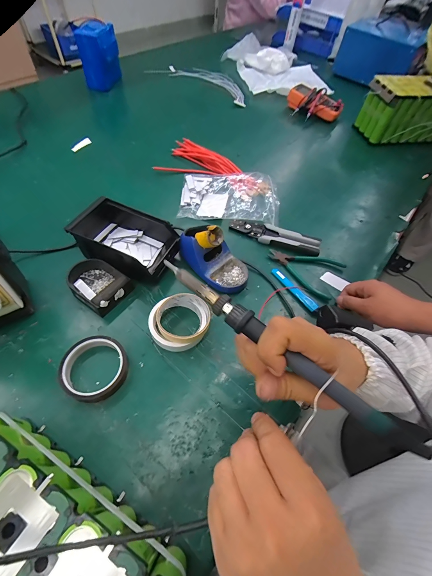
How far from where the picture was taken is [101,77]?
85.1 centimetres

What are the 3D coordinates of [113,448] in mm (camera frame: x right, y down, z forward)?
(-133, 207, 344)

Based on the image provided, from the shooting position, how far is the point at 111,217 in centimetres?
54.3

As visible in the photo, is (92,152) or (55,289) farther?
(92,152)

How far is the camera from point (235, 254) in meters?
0.572

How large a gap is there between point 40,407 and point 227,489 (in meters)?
0.322

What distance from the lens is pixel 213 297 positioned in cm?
23.1

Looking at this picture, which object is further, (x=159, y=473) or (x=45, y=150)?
(x=45, y=150)

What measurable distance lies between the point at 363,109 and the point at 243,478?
1032mm

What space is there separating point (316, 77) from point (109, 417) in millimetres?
1277

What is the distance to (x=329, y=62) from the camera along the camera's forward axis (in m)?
1.085

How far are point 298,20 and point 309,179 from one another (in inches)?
34.27

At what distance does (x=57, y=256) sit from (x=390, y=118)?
946mm

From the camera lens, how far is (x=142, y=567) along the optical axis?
7.46 inches

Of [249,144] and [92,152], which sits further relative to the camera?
[249,144]

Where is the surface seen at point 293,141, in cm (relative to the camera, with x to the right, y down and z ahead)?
(23.5, -44.8, 81.3)

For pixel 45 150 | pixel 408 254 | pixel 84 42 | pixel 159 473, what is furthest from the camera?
pixel 408 254

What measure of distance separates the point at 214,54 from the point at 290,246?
960mm

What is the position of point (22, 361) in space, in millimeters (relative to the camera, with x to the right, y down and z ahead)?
(-290, 110, 399)

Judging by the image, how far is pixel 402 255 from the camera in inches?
56.95

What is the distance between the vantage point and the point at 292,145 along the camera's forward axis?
31.60 inches

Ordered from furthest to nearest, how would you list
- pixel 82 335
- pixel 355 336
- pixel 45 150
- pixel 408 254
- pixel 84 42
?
pixel 408 254, pixel 84 42, pixel 45 150, pixel 82 335, pixel 355 336

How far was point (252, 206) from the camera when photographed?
1.940 feet
